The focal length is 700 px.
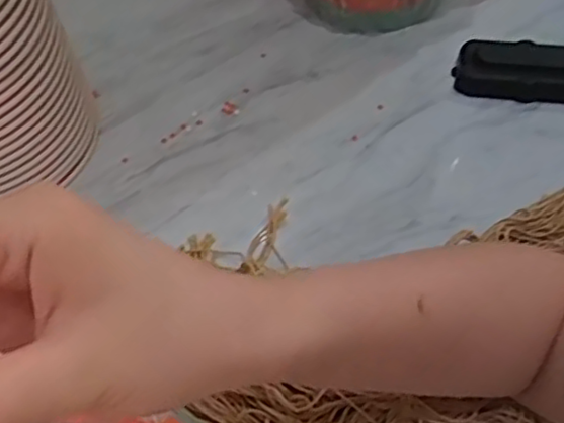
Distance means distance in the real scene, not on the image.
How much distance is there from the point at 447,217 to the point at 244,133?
0.17 meters

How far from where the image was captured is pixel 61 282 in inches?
8.22

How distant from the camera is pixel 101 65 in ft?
1.98

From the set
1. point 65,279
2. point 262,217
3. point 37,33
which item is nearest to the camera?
point 65,279

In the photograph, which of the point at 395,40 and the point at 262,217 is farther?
the point at 395,40

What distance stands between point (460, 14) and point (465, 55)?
7.0 centimetres

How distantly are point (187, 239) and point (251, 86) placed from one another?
159 mm

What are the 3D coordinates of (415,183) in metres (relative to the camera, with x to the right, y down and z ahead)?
(0.104, -0.022, 0.542)

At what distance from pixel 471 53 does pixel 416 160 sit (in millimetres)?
103

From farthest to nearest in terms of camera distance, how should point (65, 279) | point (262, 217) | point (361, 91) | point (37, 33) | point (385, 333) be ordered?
point (361, 91)
point (262, 217)
point (37, 33)
point (385, 333)
point (65, 279)

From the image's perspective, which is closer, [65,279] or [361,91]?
[65,279]

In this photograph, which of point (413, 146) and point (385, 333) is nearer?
point (385, 333)

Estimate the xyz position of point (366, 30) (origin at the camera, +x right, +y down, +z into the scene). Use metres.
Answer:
(0.073, -0.157, 0.608)

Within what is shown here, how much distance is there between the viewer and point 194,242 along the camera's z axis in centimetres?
51.1

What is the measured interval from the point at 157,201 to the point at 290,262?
11.9 cm

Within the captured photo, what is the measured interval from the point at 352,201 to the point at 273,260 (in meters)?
0.08

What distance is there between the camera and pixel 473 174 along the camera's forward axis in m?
0.54

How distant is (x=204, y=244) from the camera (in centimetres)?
51.0

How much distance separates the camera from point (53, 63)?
501 millimetres

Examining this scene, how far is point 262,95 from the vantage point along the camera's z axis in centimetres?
57.5

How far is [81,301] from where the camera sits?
21.0 cm

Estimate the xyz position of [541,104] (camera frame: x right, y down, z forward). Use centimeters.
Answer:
(20.7, -8.5, 55.4)

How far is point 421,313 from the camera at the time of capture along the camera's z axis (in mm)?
299
